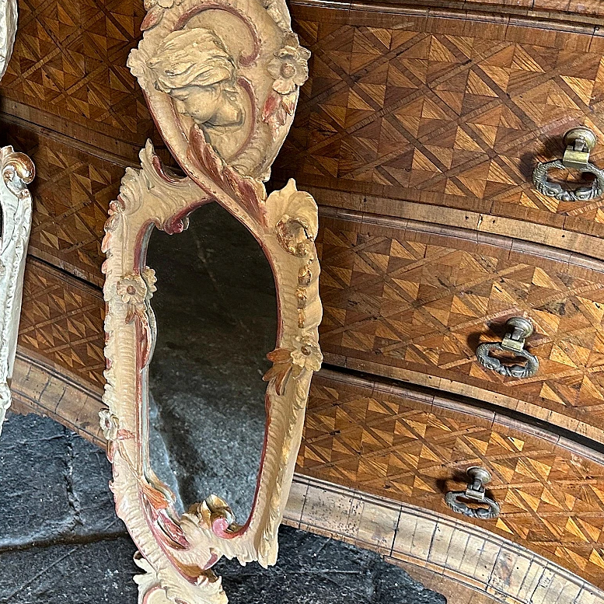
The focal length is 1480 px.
Prompt: The mirror glass seen at column 211, row 358 — depth? [centimetres]
Response: Roughly 165 cm.

Prompt: Determine the physical width of the brass drawer pull seen at column 573, row 162. [centimetres]
Response: Roughly 7 cm.

Prompt: How broad is the mirror glass seen at column 211, row 358? [centimetres]
Response: Roughly 13 cm.

Prompt: What is the distance between the camera and the brass drawer pull seen at column 573, row 162? [centimetres]
Response: Roughly 132 cm.

Prompt: What's the spatial distance between the brass drawer pull seen at column 573, row 162 and the mirror glass seen at column 211, row 358? [centimetres]
Response: Roughly 49 cm.

